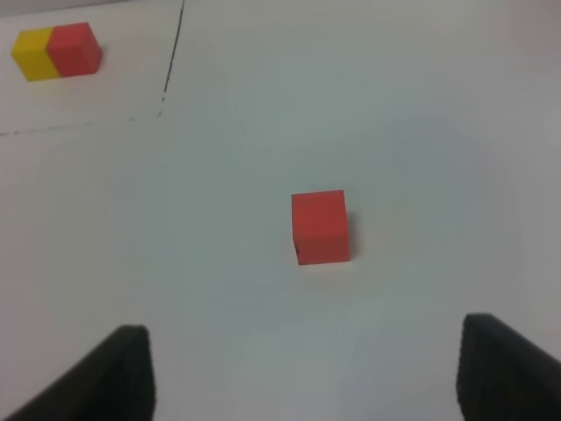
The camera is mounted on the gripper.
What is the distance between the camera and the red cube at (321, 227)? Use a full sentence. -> The distance between the lens and the red cube at (321, 227) is 14.5 in.
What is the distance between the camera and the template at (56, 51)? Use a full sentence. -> The distance between the lens and the template at (56, 51) is 21.1 in.
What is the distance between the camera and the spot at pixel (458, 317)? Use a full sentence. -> The distance between the lens and the spot at pixel (458, 317) is 14.0 in.
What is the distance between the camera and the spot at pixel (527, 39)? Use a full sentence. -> The distance between the lens and the spot at pixel (527, 39) is 20.7 in.
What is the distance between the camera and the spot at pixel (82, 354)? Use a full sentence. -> The distance between the lens and the spot at pixel (82, 354) is 14.6 in.
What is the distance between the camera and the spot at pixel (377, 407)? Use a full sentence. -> The distance between the lens and the spot at pixel (377, 407) is 12.9 in.
